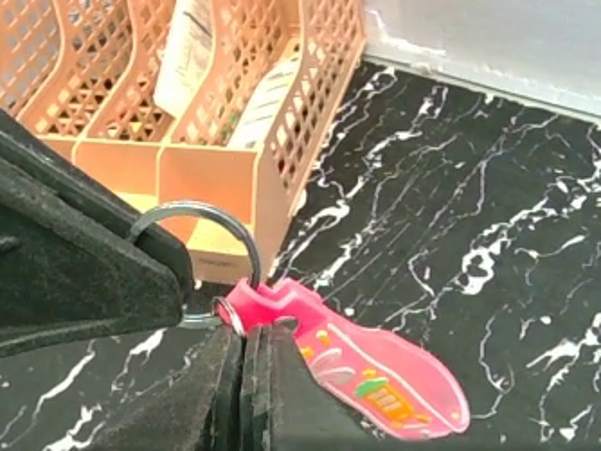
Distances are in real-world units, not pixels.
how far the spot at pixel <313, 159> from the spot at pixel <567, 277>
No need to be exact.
Roughly 238 millimetres

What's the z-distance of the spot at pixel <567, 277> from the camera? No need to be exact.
Roughly 499 millimetres

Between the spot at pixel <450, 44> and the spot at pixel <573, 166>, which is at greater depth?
The spot at pixel <450, 44>

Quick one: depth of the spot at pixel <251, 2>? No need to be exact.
Roughly 669 millimetres

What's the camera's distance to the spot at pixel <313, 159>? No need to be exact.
Roughly 627 millimetres

